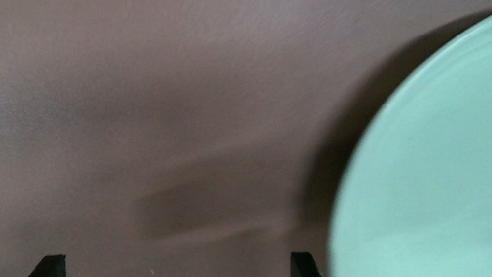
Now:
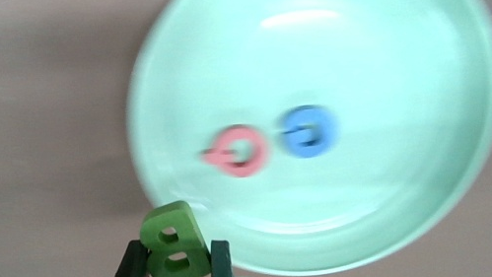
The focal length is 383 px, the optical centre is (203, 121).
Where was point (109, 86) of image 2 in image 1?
[272, 236]
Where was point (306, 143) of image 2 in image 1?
out of view
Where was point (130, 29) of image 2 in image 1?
[287, 165]
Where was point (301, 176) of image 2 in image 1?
out of view
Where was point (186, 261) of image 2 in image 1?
moved
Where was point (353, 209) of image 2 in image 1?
out of view
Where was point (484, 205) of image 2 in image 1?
out of view
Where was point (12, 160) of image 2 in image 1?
out of view
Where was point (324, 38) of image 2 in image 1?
out of view
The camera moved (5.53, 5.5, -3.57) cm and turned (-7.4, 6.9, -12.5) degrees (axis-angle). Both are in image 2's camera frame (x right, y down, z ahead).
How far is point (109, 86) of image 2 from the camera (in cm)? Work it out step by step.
Match in image 1: (272, 236)
Lens distortion: small
Without the rotation = (272, 236) rotated by (7.4, -6.9, 12.5) degrees = (204, 190)
Shift in y = 190 - 86 = 104 px
Pixels from centre = 190 - 121 = 69 px
Depth = (focal length × move down - pixels from centre × move ahead) / shift = (383 × 5.5 - 69 × (-3.57)) / 104 = (2106.5 - (-246.33)) / 104 = 2352.83 / 104 = 22.6 cm
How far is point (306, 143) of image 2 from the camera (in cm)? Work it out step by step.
Match in image 1: out of view, so can't triangulate
Depth ≈ 22.6 cm
